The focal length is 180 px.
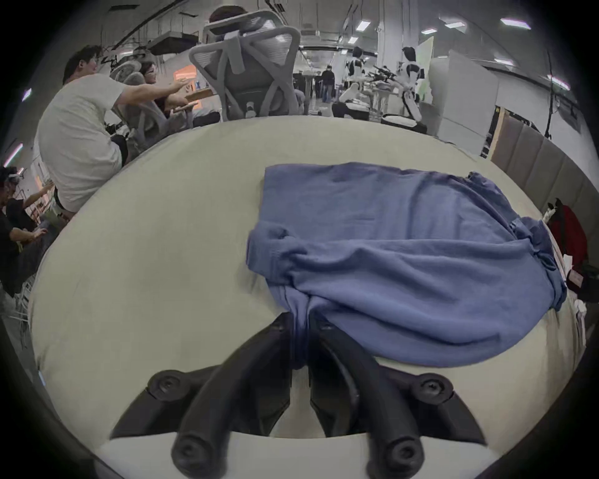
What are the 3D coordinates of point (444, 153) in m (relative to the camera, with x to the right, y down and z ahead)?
(0.526, -0.315, 0.454)

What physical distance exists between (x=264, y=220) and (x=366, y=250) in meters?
0.11

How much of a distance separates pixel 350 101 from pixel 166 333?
3.94 m

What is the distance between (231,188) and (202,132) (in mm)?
625

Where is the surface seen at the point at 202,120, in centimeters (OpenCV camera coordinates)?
(-73.3, -90.5, 101.4)

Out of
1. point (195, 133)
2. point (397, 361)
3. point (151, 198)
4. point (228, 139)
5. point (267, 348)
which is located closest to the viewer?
point (267, 348)

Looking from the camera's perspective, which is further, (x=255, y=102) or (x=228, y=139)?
(x=255, y=102)

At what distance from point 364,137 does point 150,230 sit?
56.1 centimetres

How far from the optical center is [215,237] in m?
0.19

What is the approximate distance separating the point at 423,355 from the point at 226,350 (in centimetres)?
15.2

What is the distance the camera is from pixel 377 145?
0.41 meters

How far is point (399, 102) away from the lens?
2.06m

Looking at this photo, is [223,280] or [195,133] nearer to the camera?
[223,280]

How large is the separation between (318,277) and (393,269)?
64 mm

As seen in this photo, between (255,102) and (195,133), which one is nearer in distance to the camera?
(195,133)

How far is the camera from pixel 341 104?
256.9 centimetres

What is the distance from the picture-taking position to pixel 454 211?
19.3cm

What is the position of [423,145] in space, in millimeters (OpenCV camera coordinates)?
(442, -341, 479)

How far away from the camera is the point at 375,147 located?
392 mm

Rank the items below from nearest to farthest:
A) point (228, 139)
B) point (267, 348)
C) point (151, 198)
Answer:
1. point (267, 348)
2. point (151, 198)
3. point (228, 139)

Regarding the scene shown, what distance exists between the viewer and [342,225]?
183mm

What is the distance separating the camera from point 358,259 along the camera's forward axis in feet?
0.47

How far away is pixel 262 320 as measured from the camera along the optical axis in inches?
5.10
